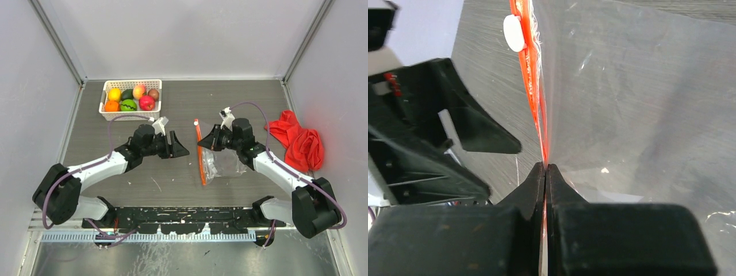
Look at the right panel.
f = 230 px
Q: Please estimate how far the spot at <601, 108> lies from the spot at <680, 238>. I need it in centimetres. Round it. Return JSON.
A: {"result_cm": 26}
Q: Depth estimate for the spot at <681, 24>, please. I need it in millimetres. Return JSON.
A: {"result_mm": 223}
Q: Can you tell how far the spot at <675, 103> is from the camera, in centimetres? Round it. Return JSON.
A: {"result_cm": 22}
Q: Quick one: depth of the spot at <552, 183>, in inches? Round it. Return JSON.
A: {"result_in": 4}
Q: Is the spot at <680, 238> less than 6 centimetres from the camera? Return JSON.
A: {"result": true}
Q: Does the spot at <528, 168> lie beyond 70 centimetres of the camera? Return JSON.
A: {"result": false}
